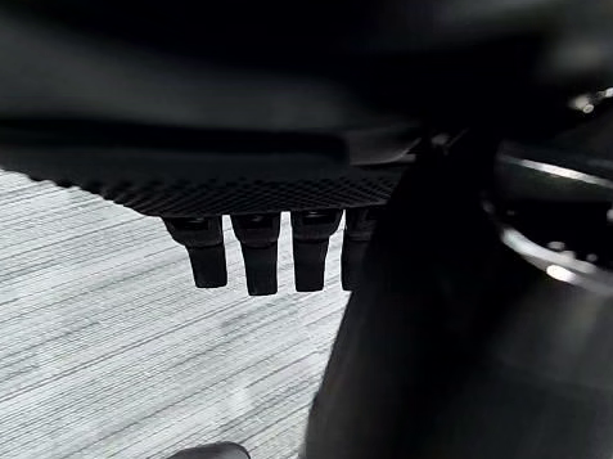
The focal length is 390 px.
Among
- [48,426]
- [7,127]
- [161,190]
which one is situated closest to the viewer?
[7,127]

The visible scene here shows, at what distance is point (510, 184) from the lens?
5.2cm

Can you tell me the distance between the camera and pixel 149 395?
1.770 ft

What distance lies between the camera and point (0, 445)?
480 mm

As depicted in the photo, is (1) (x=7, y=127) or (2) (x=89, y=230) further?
(2) (x=89, y=230)

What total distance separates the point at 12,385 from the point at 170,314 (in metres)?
0.221

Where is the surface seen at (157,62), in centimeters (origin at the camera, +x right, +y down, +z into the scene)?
(-1.9, -2.1, 4.9)

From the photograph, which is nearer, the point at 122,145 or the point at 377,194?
the point at 122,145

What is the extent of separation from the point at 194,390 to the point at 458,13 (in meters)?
0.602

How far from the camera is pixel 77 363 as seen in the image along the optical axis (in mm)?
527

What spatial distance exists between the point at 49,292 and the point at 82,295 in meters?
0.044

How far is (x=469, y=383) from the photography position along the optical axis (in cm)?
4.9

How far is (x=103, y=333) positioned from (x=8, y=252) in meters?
0.178

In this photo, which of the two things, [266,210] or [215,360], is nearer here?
[266,210]

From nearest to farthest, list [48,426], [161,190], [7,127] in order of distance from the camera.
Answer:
1. [7,127]
2. [161,190]
3. [48,426]

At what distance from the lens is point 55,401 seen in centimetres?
50.9

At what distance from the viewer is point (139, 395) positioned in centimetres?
53.6

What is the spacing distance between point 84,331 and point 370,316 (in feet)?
1.954

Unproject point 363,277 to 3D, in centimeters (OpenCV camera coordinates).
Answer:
(0.9, 0.8, 6.5)

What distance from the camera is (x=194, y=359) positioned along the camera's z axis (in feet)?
1.863

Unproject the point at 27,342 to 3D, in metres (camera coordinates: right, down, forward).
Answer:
(-0.387, 0.157, 0.515)

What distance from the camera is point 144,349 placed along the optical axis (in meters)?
0.552

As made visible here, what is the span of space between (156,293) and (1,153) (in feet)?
1.831
